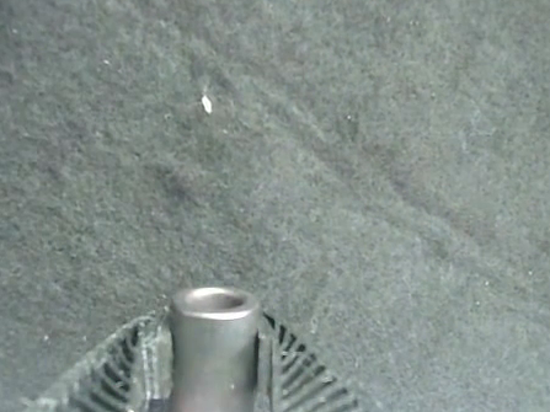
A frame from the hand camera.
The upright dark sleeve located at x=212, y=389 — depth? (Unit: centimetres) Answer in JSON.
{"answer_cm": 11.3}
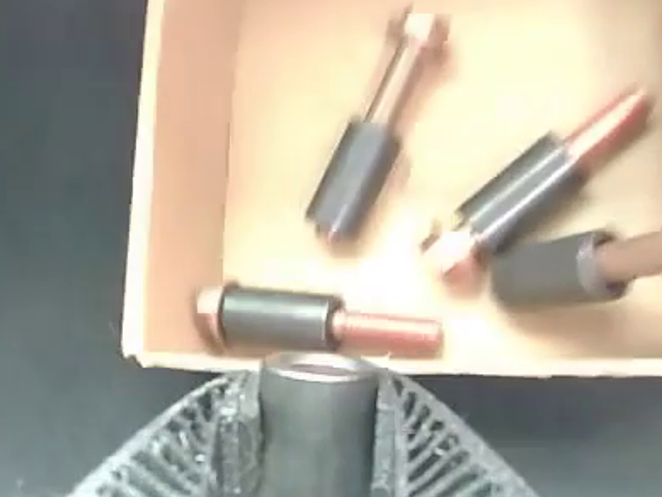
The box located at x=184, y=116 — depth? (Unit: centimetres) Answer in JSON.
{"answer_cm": 24.0}
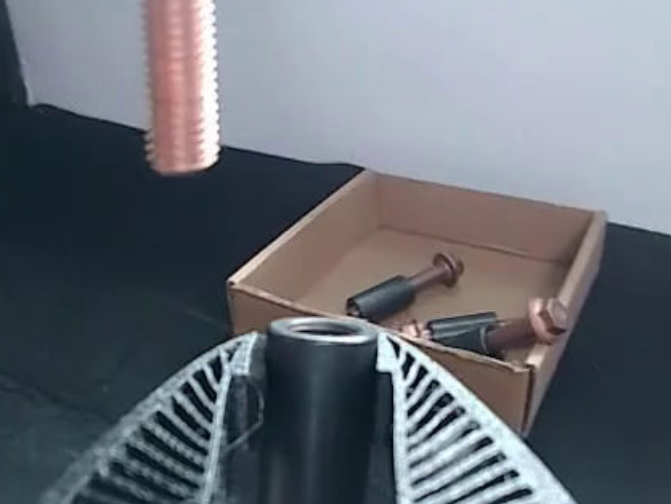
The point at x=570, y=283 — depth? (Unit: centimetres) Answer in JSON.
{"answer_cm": 33.5}
